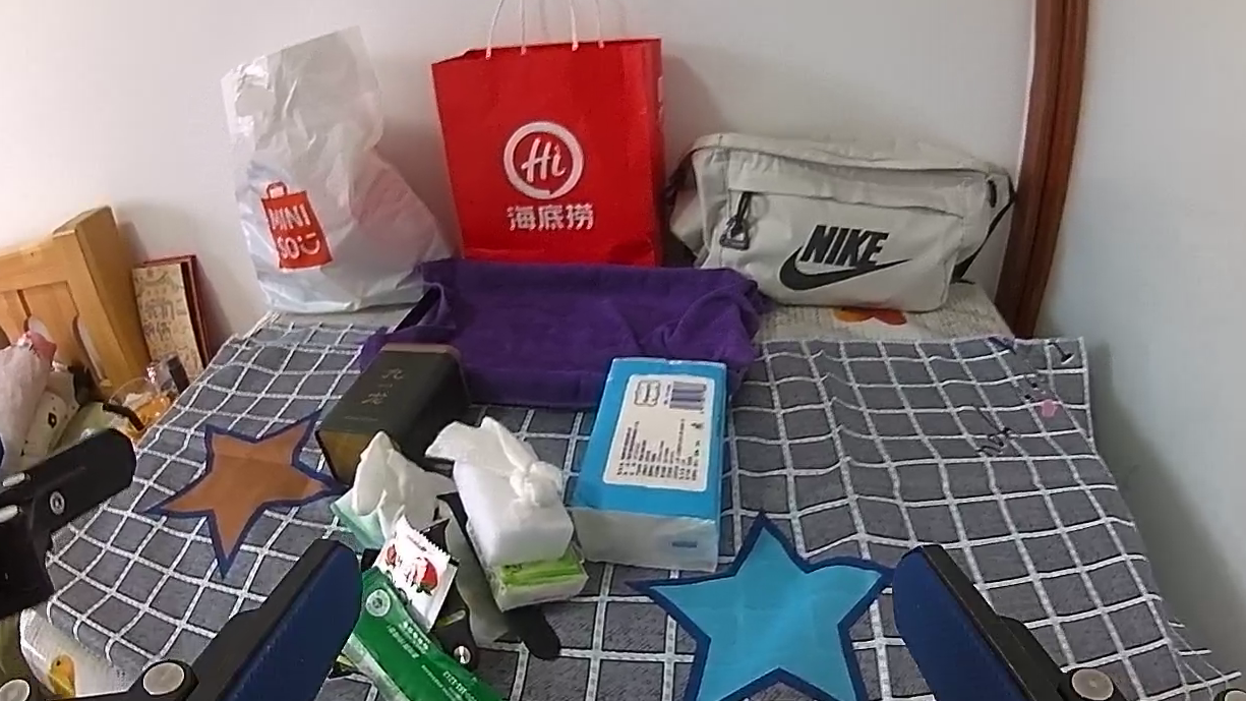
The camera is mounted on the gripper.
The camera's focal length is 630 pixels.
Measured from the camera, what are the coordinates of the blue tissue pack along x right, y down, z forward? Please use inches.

(0.4, 3.1, 14.8)

